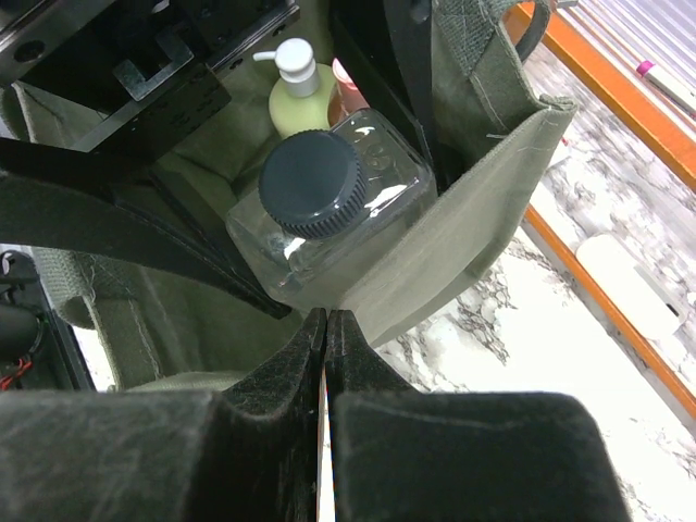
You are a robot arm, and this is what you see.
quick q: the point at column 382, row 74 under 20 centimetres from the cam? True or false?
true
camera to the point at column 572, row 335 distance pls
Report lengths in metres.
0.407 metres
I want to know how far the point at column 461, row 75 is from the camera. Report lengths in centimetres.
18.3 centimetres
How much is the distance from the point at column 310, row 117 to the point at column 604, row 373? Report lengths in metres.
0.354 metres
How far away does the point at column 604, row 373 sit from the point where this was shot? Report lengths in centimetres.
39.4 centimetres
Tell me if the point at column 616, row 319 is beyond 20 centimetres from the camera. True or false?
true
